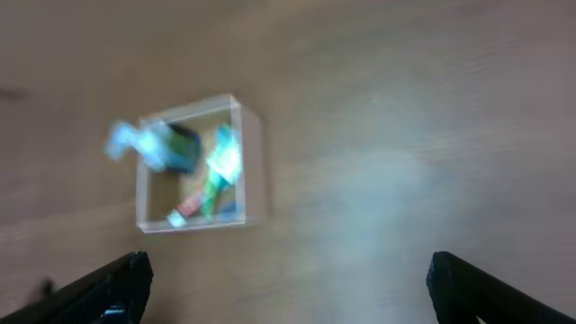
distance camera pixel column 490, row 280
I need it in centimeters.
Depth: 7.1 cm.
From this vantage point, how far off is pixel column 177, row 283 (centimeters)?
It's about 54.2 cm away.
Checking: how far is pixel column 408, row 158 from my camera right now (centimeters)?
44.3 cm or so.
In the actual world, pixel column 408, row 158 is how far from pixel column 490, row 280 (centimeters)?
Roughly 39.7 cm.
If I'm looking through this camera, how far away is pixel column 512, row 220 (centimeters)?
The depth is 38.2 cm.
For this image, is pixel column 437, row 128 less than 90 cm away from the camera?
Yes
